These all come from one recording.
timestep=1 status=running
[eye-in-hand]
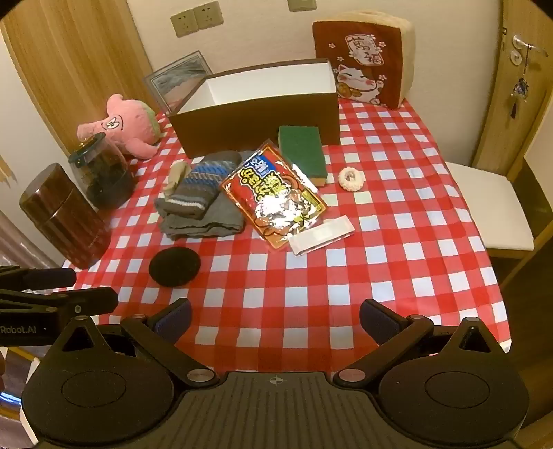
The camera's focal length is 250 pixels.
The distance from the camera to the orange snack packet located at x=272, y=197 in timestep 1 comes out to thirty-eight centimetres.
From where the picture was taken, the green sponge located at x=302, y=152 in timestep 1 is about forty centimetres away.
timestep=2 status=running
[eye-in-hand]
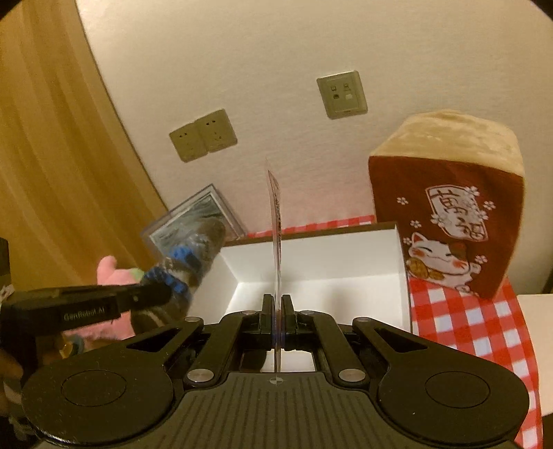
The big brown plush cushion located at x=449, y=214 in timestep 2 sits twenty-nine centimetres from the camera.
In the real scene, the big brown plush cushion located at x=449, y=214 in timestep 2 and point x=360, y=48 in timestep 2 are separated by thirty-five centimetres, point to point.
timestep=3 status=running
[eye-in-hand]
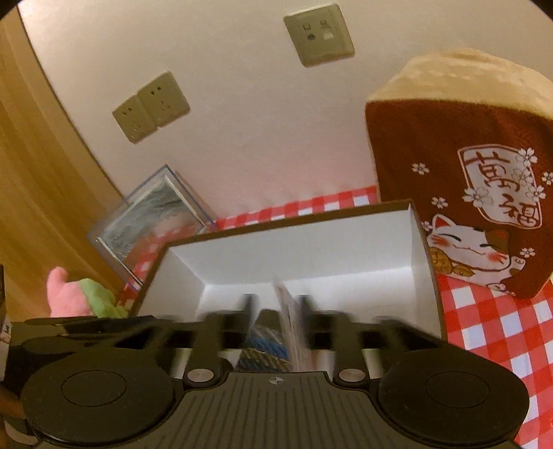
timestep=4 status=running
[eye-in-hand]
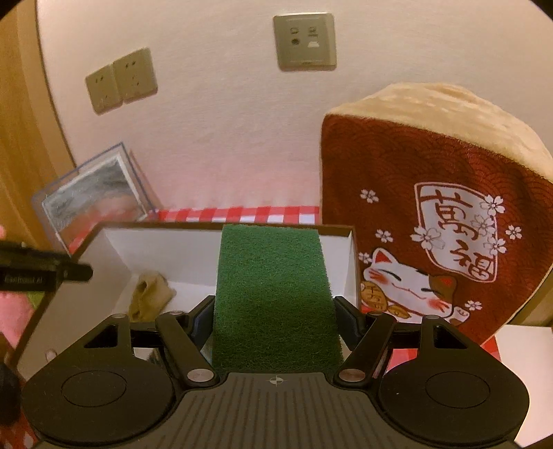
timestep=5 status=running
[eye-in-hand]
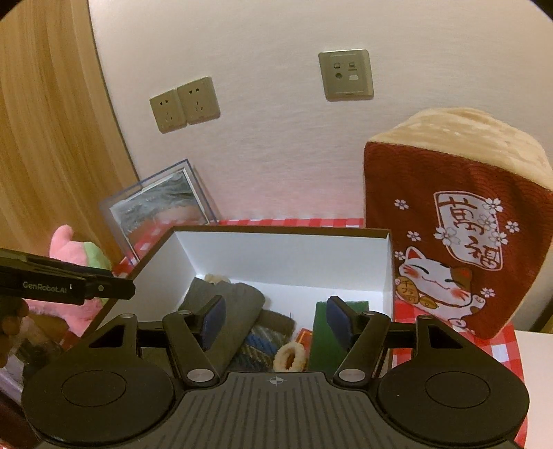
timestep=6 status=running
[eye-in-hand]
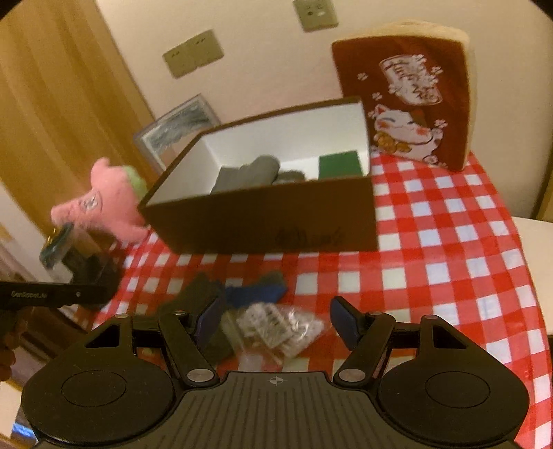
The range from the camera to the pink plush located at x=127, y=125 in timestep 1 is fifty-three centimetres.
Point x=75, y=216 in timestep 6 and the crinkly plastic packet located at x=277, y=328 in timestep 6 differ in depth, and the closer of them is the crinkly plastic packet located at x=277, y=328 in timestep 6.
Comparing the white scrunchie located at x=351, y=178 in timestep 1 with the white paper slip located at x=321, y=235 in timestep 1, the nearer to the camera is the white paper slip.
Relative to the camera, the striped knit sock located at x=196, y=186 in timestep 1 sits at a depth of forty centimetres.
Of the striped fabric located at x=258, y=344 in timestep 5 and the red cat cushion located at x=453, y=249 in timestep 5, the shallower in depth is the red cat cushion.
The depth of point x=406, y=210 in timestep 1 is thirty-six centimetres.
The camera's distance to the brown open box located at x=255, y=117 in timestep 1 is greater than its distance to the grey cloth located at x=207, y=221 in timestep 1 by seven centimetres.
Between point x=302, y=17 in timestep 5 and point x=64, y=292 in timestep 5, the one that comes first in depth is point x=64, y=292 in timestep 5.
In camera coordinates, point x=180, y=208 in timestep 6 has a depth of thirty-three centimetres.
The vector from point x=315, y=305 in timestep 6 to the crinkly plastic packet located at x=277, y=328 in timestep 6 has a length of six centimetres.
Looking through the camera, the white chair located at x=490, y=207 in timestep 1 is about sixty-nine centimetres away.
